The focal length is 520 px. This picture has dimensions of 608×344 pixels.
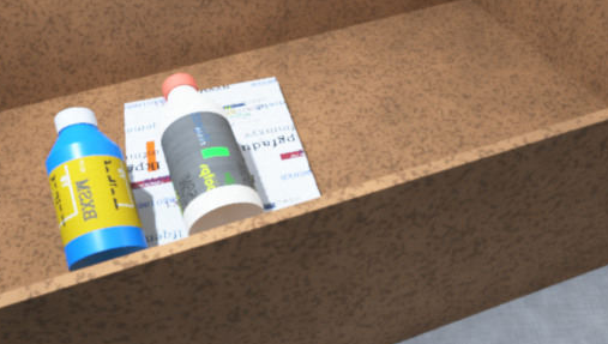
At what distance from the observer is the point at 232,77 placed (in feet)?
1.931

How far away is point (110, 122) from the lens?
537 mm

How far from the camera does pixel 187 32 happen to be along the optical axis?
0.580m

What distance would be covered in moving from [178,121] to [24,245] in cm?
17.2

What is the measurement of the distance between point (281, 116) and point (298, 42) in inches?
6.22

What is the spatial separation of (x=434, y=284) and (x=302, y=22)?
40.1 cm

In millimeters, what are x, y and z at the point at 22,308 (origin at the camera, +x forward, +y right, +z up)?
(199, -112, -54)

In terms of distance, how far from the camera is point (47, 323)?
0.210 metres

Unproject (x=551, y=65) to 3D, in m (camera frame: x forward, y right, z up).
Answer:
(0.588, 0.266, 0.114)

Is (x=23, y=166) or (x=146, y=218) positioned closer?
(x=146, y=218)

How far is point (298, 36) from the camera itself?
637 mm

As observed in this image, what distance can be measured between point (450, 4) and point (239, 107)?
33.2 centimetres

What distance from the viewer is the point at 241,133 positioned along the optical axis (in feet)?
1.633

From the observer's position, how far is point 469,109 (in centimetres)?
53.8

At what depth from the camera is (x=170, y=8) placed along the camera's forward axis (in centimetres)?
55.5

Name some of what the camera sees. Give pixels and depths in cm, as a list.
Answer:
- bottle (204,160): 37.8 cm
